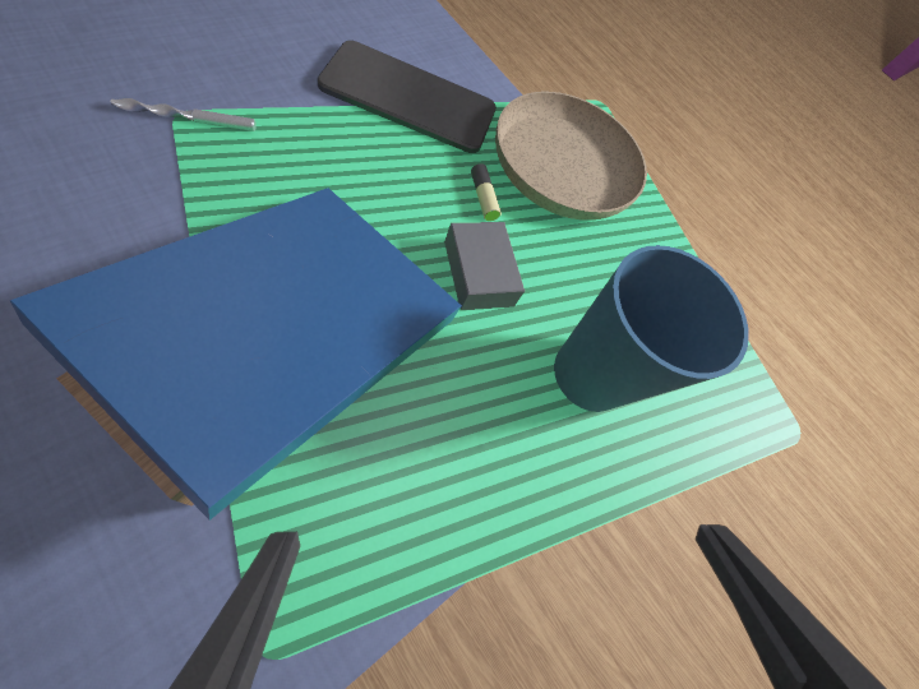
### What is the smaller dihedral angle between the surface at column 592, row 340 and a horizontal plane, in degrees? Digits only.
83

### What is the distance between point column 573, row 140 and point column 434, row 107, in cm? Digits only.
13.8

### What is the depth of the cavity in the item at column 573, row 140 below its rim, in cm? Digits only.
2.0

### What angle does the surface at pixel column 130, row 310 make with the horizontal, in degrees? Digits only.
15

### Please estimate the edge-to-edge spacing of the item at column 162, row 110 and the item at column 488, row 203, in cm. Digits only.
17.6

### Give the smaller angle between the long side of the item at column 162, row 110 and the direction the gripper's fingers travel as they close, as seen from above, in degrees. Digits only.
1

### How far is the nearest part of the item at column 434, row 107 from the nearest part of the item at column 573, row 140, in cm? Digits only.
1.0

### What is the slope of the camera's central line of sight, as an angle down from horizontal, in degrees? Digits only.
62

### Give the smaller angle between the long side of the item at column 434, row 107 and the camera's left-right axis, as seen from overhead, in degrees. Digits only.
16

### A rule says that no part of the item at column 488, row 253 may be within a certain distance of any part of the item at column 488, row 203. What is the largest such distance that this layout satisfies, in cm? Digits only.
2.0

